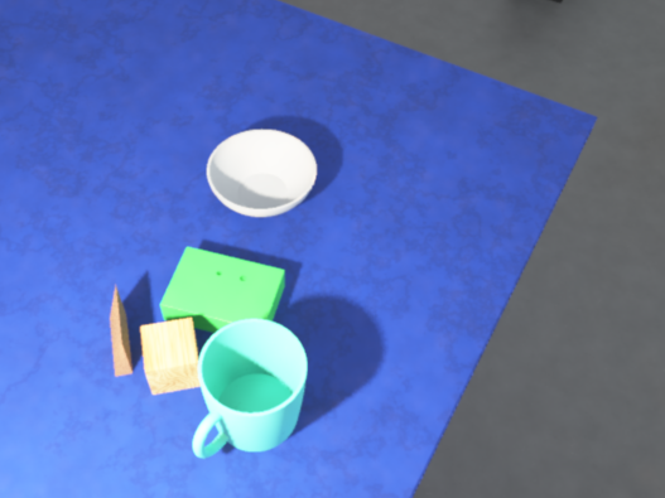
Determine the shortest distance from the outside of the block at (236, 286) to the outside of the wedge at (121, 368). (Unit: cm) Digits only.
3.9
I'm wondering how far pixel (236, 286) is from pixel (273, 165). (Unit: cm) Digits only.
19.5
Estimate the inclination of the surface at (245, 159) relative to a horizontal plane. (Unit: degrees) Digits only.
45
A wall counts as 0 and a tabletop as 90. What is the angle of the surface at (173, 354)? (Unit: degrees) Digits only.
90
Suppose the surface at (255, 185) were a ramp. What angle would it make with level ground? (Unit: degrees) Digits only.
0
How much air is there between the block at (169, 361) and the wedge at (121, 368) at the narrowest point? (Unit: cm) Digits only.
1.8
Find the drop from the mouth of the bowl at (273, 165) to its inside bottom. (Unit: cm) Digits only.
4.1
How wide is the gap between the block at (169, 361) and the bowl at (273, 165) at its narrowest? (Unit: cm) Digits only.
15.1
